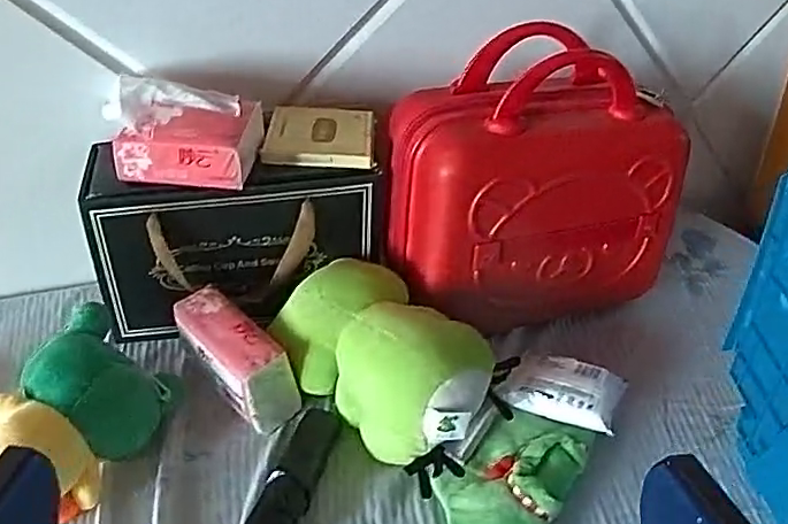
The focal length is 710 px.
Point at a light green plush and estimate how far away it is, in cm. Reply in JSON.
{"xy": [387, 361], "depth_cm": 56.3}
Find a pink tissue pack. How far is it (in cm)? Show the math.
Location: (237, 355)
Edges: (194, 291), (289, 420)
Size in pixels = sqrt((289 - 194)**2 + (420 - 291)**2) = 160 px
Real size ~ 14.5 cm
Distance from the camera = focal length * real size / size in pixels = 710 * 14.5 / 160 = 64.3 cm
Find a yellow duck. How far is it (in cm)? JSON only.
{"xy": [70, 407], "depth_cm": 53.8}
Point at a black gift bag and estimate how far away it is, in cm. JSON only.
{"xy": [231, 257], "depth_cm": 66.8}
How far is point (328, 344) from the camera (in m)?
0.605
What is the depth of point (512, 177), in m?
0.595
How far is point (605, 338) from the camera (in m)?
0.721
